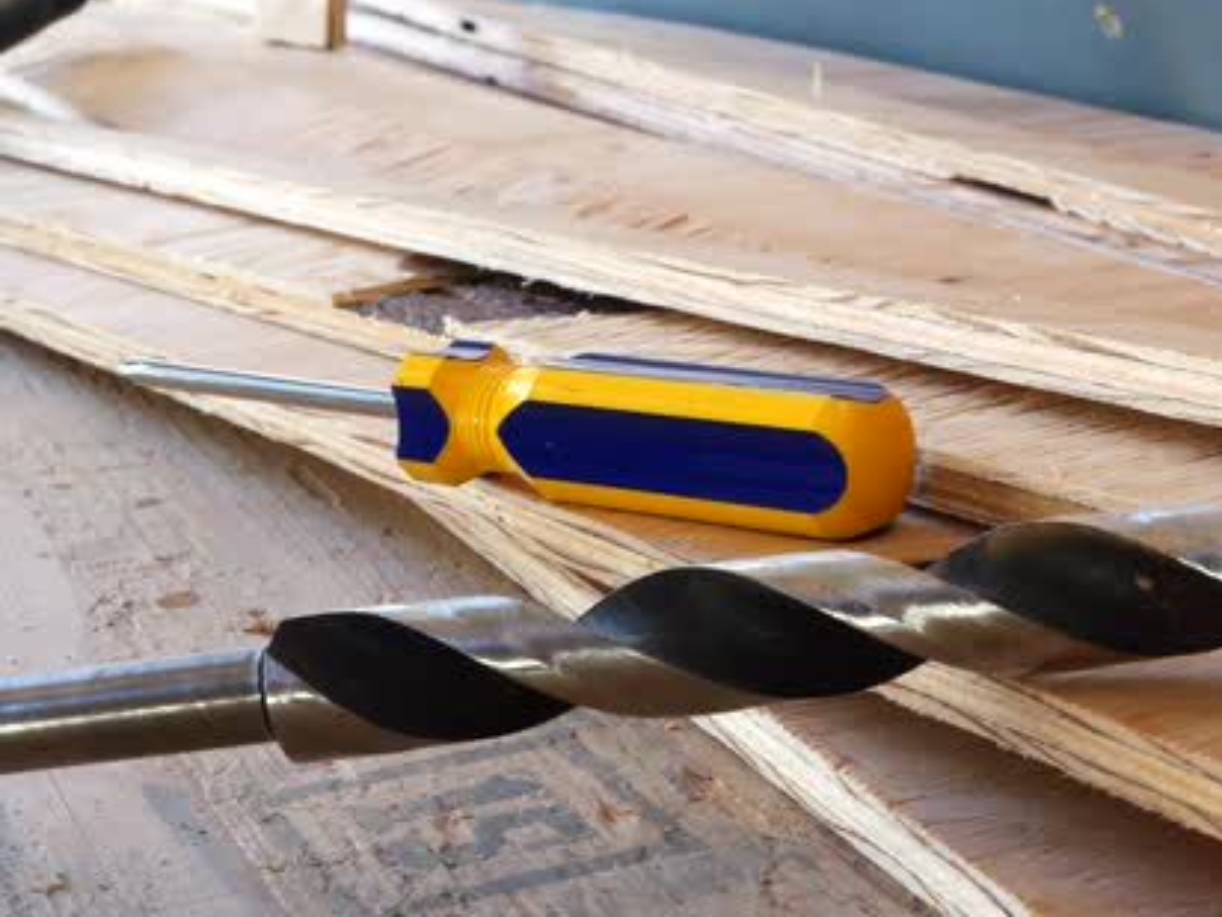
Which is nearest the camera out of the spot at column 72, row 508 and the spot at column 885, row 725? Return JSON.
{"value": "spot at column 885, row 725"}
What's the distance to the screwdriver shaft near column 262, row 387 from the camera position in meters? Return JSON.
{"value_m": 0.705}
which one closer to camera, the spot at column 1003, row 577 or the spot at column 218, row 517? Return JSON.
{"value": "spot at column 1003, row 577"}
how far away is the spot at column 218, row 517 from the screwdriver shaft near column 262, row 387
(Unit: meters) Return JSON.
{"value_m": 0.080}
